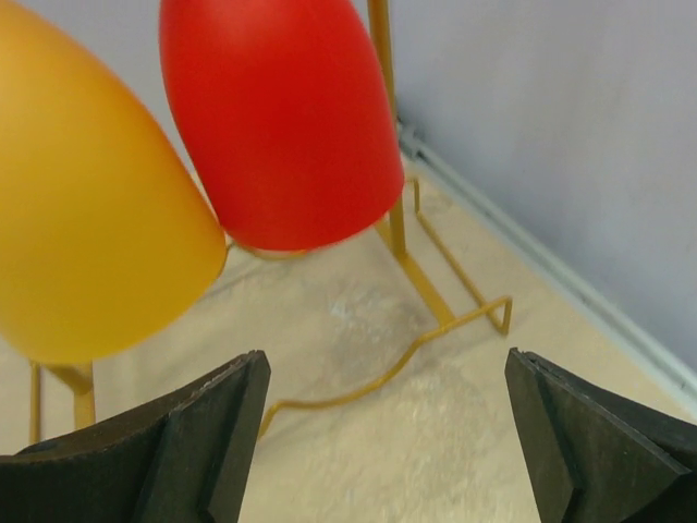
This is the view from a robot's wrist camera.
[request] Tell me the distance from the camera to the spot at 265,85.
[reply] Somewhere near 148 mm.
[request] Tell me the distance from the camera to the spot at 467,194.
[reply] Somewhere near 482 mm.
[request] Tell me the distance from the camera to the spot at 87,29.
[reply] Somewhere near 414 mm.
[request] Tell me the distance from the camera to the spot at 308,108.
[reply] Somewhere near 154 mm.
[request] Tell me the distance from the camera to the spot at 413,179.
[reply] Somewhere near 471 mm.
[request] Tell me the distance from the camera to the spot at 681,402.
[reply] Somewhere near 298 mm.
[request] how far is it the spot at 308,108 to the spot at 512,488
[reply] Somewhere around 254 mm.
